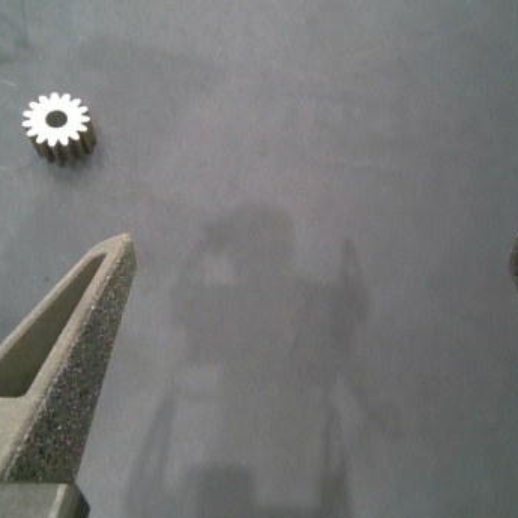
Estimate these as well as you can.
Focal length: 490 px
### How wide is the toothed silver gear at [59, 129], so I know how far to open the claw?
roughly 4.1 centimeters

### I want to know how far the toothed silver gear at [59, 129] is from the camera.
roughly 32.3 centimeters

